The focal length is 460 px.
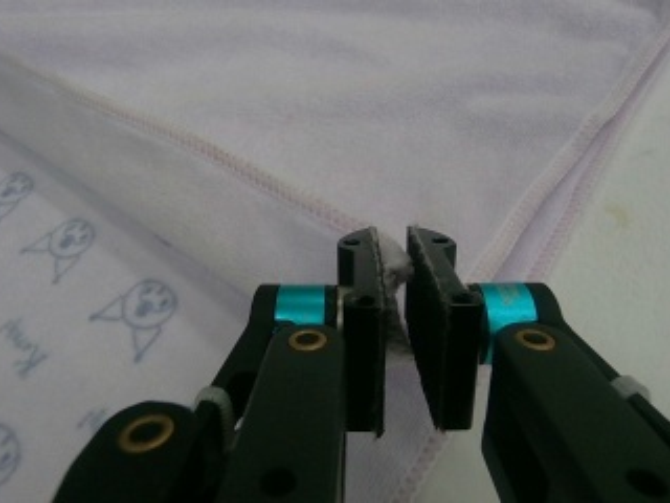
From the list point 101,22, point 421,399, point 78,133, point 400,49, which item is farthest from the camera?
point 101,22

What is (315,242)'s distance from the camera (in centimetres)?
14.6

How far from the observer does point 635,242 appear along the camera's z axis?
144 mm

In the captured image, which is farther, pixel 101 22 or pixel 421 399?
pixel 101 22

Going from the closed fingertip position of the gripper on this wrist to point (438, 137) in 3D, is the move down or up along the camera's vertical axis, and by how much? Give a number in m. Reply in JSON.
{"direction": "up", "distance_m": 0.053}

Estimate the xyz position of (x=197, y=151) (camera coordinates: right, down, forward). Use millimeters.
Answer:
(-50, -37, 168)

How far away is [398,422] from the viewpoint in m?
0.104

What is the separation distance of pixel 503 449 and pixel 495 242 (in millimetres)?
89

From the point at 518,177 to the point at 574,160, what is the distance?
0.023 metres

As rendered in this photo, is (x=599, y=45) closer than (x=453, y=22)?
Yes

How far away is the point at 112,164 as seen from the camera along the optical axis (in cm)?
18.5

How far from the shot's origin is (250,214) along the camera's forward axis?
0.159 metres

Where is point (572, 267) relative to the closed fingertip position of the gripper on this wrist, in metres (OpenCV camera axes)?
(0.064, -0.001, 0.030)

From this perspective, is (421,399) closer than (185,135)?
Yes

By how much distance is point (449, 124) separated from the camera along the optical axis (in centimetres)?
18.9

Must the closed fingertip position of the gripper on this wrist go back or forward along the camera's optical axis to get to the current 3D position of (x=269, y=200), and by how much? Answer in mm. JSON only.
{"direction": "forward", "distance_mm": 43}

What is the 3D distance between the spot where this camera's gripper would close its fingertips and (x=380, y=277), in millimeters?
23

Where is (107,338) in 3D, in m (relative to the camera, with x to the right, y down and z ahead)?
(-0.076, 0.029, 0.155)

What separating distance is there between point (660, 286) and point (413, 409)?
89 millimetres

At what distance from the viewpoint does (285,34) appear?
24.4 cm

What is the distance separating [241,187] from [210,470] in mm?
116

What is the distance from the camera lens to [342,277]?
10.3 cm

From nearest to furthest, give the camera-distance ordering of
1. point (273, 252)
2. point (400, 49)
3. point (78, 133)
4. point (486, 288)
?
point (486, 288) < point (273, 252) < point (78, 133) < point (400, 49)

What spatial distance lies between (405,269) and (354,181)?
0.254ft

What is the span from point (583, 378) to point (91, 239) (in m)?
0.179

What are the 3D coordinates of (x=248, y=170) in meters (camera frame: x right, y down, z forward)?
(-0.030, -0.028, 0.160)

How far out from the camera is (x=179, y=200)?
17.0 cm
